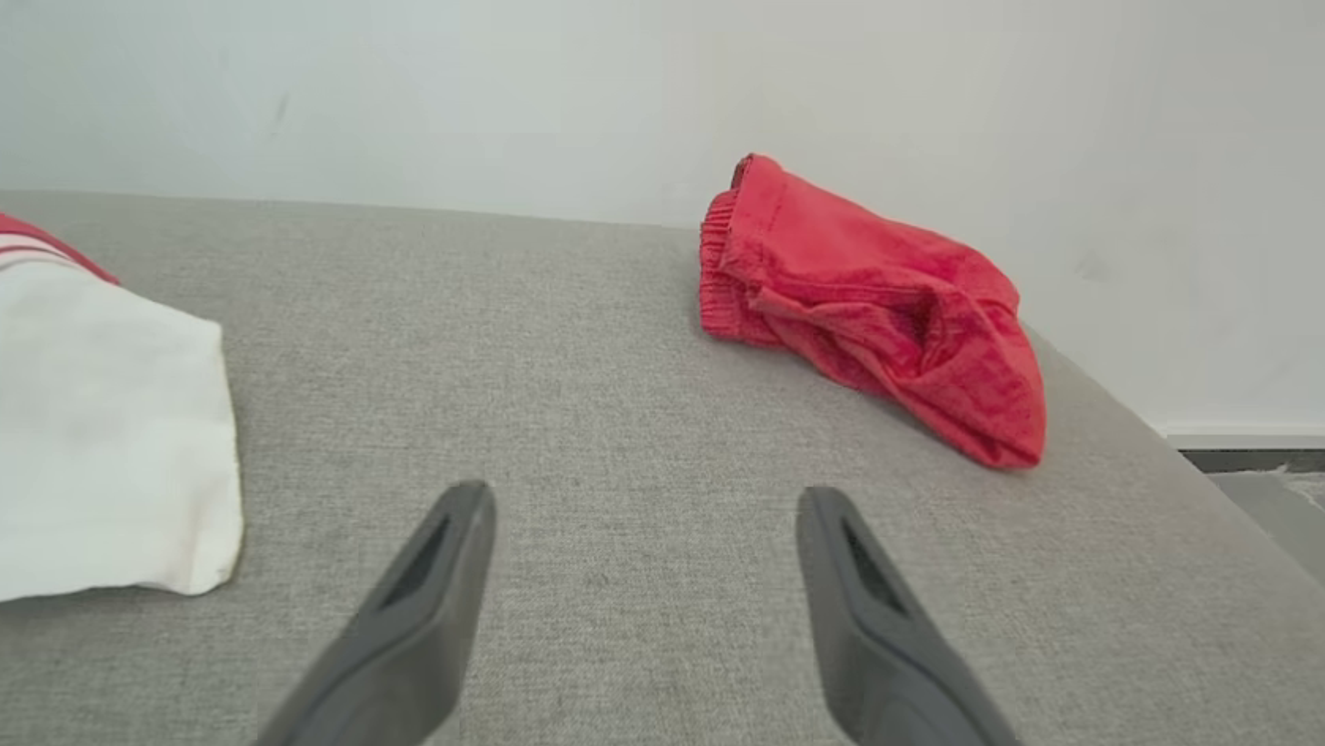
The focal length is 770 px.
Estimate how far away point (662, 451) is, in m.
0.26
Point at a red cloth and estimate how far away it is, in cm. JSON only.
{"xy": [840, 285], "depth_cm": 29.4}
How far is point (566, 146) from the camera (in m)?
0.60
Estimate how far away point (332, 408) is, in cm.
24.9
